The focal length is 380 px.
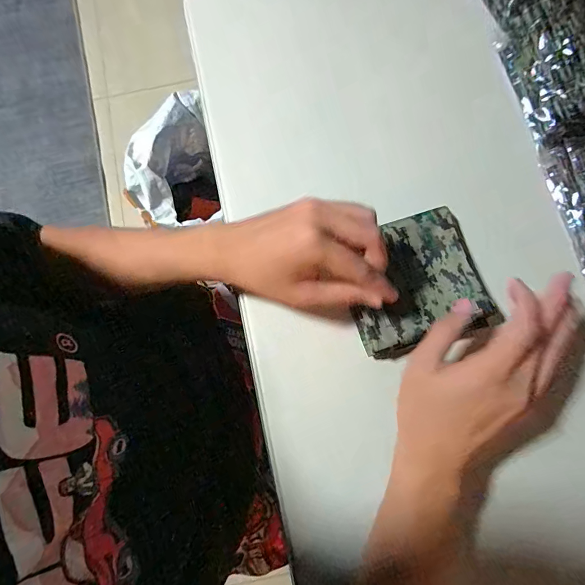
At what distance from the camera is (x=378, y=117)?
0.44 metres

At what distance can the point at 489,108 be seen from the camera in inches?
15.92

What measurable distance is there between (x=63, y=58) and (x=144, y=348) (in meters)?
1.33

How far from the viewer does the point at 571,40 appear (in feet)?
1.09

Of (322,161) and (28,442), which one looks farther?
(322,161)

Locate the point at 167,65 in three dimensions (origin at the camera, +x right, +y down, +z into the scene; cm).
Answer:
(-57.1, -103.2, 171.4)

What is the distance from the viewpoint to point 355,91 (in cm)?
43.7

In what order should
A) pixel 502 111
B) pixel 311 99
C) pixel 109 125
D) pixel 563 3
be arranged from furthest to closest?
pixel 109 125, pixel 311 99, pixel 502 111, pixel 563 3

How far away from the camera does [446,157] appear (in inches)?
16.99

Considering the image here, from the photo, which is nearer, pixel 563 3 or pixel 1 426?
pixel 1 426

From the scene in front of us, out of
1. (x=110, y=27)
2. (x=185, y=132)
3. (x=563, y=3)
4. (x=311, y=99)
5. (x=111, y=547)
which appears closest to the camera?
(x=111, y=547)

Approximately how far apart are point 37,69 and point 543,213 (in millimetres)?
1619

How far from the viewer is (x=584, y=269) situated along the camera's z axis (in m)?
0.36

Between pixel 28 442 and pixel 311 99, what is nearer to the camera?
pixel 28 442

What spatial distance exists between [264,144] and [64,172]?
3.389ft

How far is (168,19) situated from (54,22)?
51.9 centimetres

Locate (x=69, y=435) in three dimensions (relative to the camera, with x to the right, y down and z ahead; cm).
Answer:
(-13.6, 8.8, 22.8)

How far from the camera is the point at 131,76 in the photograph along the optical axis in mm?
1684

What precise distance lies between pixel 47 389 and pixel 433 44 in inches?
18.98

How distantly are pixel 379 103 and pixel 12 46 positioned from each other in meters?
1.54

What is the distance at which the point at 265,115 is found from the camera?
0.45 meters

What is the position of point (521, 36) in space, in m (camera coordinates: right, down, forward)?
(0.225, -0.251, 0.373)

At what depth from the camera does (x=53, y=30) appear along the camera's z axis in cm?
132.1
